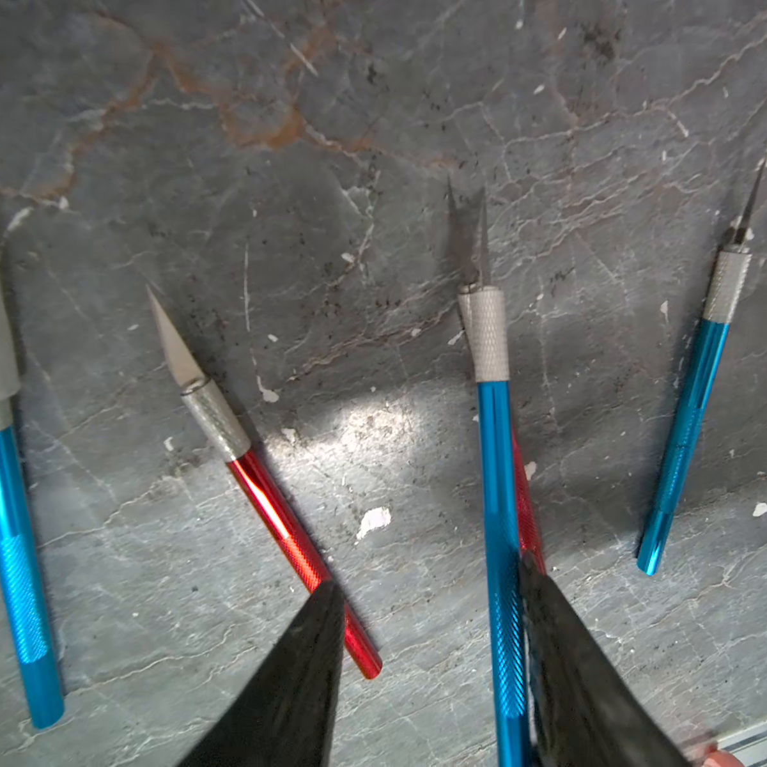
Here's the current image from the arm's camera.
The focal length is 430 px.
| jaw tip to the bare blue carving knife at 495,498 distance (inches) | 1 |
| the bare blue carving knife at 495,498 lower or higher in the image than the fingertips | higher |
